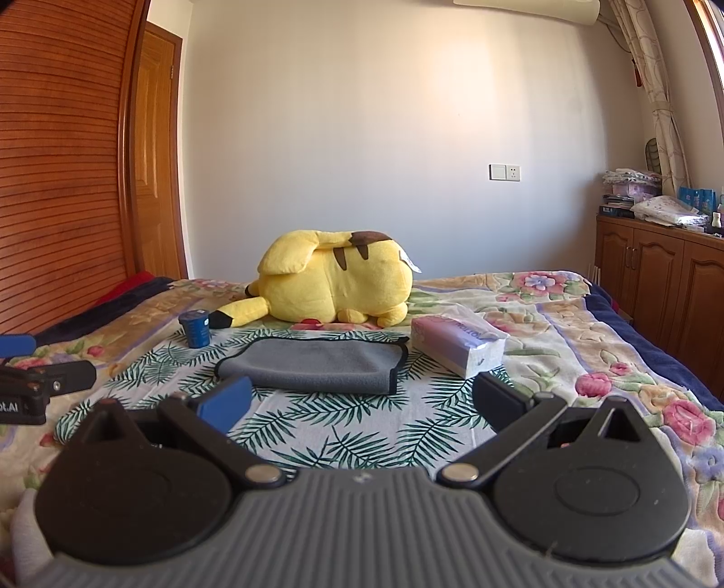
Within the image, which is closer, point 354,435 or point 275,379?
point 354,435

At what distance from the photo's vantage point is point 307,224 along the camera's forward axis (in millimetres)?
1774

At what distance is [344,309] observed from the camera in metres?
0.778

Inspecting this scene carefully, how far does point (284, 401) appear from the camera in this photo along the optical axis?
0.440m

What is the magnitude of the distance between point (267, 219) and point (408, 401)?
1.592m

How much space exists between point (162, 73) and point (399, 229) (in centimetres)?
174.4

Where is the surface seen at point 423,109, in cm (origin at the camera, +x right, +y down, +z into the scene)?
(31.0, -96.3, 151.7)

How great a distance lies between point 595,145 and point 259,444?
79.57 inches

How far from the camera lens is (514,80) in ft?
4.549

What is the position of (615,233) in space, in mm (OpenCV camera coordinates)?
(1275, -317, 1323)

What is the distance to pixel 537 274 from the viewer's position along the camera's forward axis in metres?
0.973

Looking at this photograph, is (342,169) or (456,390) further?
(342,169)

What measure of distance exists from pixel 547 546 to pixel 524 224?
181.5 cm

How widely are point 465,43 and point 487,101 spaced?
36.6 centimetres

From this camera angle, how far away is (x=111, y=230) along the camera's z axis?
31.80 inches

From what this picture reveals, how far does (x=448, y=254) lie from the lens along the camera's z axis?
171.1 centimetres

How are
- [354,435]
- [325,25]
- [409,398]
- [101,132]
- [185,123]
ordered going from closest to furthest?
1. [354,435]
2. [409,398]
3. [101,132]
4. [325,25]
5. [185,123]

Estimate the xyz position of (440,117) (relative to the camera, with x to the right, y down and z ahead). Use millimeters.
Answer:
(393, -919, 1519)

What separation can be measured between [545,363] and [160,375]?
0.680 m

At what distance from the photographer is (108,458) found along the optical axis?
5.0cm

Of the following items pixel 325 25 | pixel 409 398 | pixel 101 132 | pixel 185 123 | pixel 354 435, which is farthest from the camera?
pixel 185 123

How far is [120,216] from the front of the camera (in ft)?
2.761
